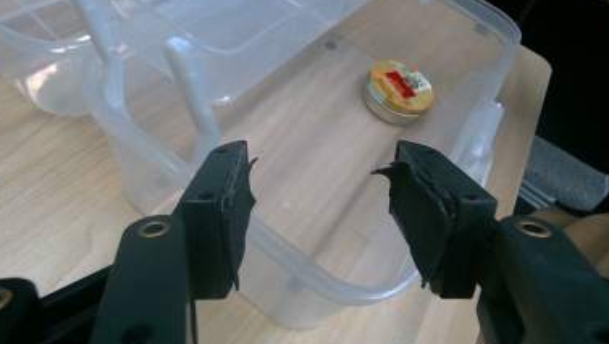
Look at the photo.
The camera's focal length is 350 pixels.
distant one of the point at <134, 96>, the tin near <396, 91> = tin near <396, 91>
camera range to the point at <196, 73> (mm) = 132
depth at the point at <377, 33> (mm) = 446
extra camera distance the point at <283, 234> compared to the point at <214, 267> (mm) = 178
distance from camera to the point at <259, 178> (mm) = 279
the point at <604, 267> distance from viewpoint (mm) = 294
